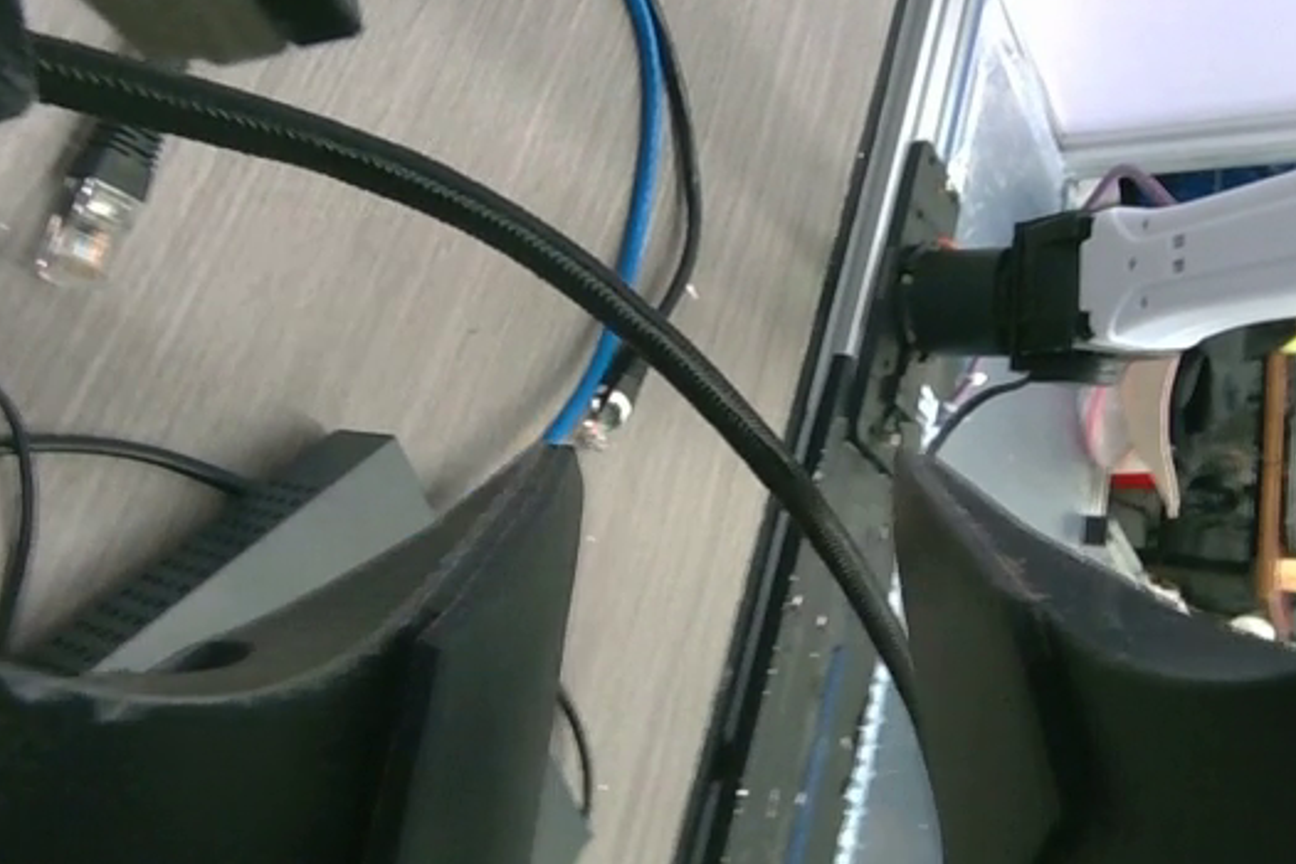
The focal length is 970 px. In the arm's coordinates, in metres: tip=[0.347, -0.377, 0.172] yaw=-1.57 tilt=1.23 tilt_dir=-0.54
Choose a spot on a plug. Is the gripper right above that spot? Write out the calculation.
Plug: pixel (603, 418)
Going straight down, the gripper lands at: (207, 436)
Gap right in the image ≈ 0.139 m
Gap up in the image ≈ 0.002 m
Image right, in the arm's axes = (cos(yaw), sin(yaw)) = (cos(-1.57), sin(-1.57)) = (0.001, -1.000)
Image up, in the arm's axes = (-sin(yaw), cos(yaw)) = (1.000, 0.001)
Move = gap right * image right + gap up * image up = 0.139 * (0.001, -1.000) + 0.002 * (1.000, 0.001) = (0.002, -0.139) m
New position = tip + move = (0.347, -0.377) + (0.002, -0.139) = (0.349, -0.516) m
Distance to move = sqrt(0.002^2 + (-0.139)^2) = 0.139 m
Lined up (within 0.02 m)? 0.139 >= 0.02, so no
